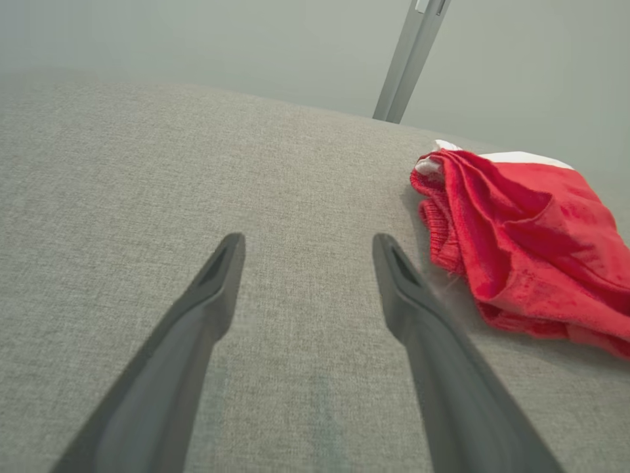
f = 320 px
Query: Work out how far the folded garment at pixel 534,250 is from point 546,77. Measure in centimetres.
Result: 70.9 cm
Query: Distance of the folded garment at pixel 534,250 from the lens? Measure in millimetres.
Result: 168 mm
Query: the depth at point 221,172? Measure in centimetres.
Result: 23.7 cm
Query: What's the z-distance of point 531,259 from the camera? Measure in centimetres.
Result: 16.5 cm
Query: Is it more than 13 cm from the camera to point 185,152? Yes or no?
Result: yes
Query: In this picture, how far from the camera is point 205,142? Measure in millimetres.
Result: 264 mm
